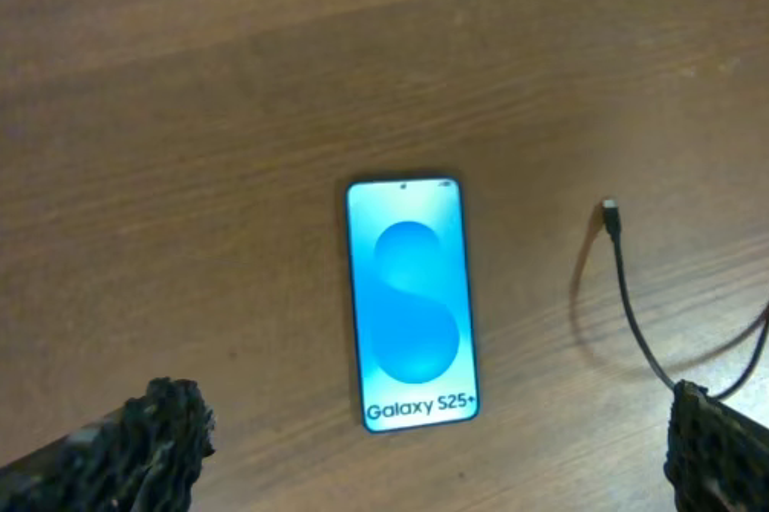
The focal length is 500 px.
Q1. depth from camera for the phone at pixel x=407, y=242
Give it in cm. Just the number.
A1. 32.0

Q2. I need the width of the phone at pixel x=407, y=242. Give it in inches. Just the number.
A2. 2.9

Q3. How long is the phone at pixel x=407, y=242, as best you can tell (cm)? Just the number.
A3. 15.6

